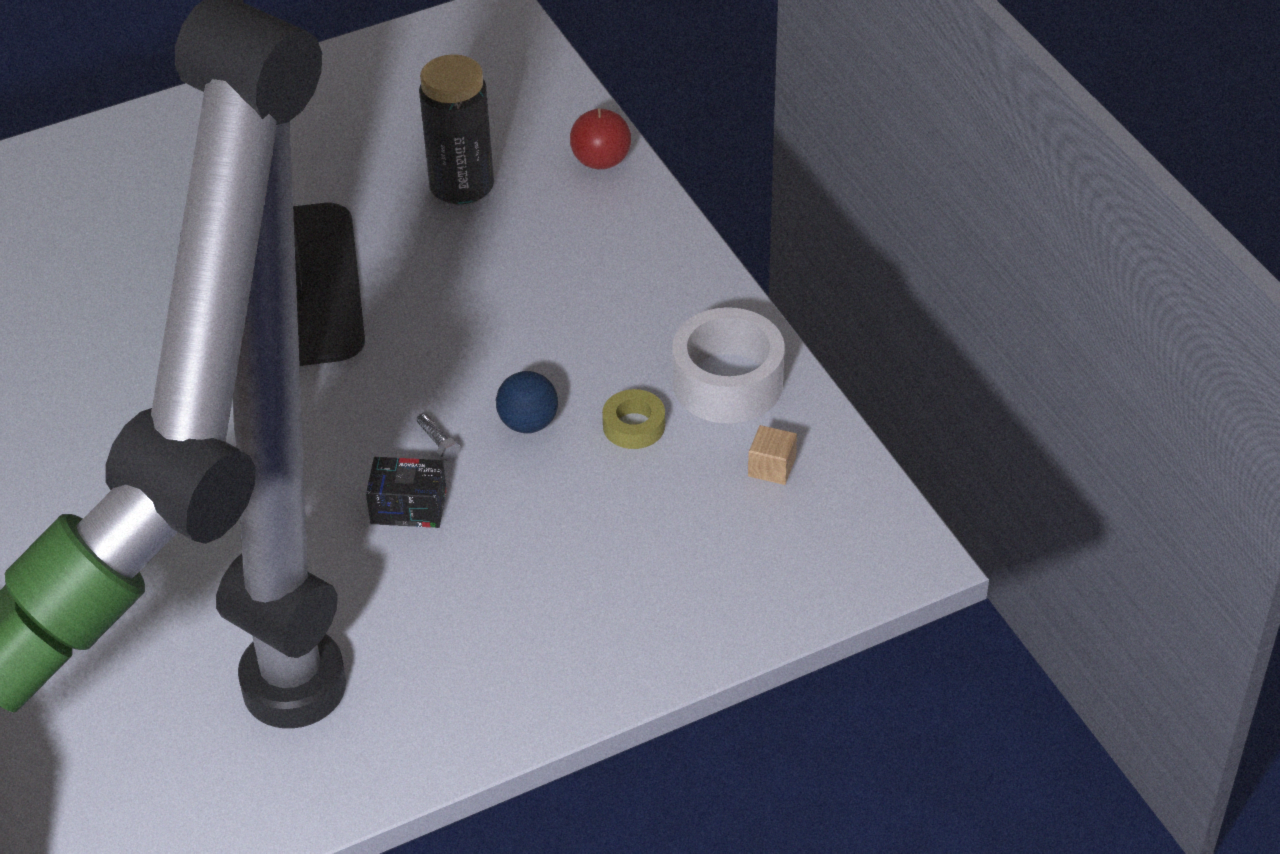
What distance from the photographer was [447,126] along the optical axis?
2.296 m

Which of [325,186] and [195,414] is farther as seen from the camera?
[325,186]

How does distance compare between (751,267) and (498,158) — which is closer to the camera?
(498,158)

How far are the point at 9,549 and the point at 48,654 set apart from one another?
2.000 feet

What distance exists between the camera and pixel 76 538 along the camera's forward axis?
4.945 feet

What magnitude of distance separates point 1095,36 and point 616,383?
1.704m

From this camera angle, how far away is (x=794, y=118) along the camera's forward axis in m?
2.927

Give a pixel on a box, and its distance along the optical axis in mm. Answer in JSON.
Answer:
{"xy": [406, 492], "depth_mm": 2058}

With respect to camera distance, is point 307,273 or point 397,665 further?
point 307,273

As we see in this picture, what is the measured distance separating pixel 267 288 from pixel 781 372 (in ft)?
2.120

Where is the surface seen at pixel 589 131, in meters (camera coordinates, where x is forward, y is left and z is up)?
(2.370, 0.051, 0.296)

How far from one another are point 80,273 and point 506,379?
1.555 feet

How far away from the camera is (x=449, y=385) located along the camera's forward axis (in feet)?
7.233

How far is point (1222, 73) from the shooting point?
11.727 feet

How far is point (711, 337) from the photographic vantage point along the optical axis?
2.206 m

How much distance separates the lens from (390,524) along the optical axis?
6.846 feet

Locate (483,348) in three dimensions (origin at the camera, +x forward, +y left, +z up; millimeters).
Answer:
(2237, 148, 74)

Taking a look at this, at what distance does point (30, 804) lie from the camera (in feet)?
6.212
